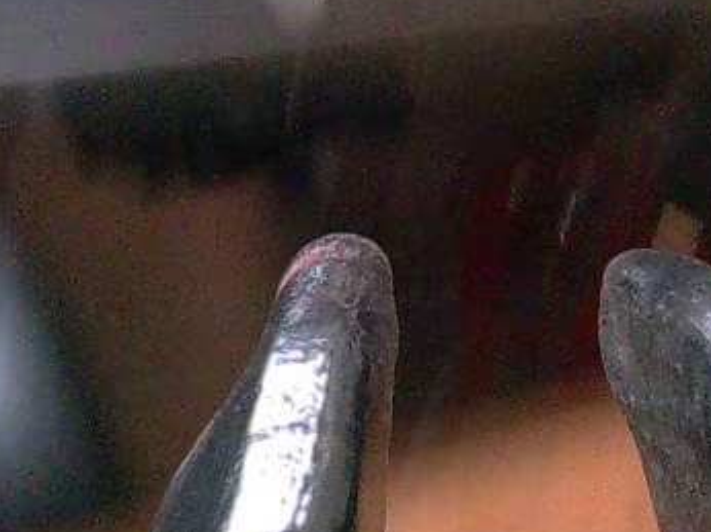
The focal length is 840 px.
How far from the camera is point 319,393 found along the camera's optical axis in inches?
2.64

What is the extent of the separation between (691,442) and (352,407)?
3.1cm

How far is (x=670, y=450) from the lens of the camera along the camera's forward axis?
78 mm

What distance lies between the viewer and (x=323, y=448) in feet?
0.207

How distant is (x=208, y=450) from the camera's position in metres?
0.066

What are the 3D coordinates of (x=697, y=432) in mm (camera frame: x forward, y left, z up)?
(71, -30, -15)

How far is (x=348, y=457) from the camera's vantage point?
0.063m

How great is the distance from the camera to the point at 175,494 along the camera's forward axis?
2.57 inches

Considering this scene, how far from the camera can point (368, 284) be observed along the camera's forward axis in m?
0.087

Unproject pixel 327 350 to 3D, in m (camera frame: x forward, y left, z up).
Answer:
(0.071, 0.002, -0.007)

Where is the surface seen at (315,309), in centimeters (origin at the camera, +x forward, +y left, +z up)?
(7.7, 0.4, -0.4)

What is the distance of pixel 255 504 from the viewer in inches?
2.37

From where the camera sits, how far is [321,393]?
0.220ft
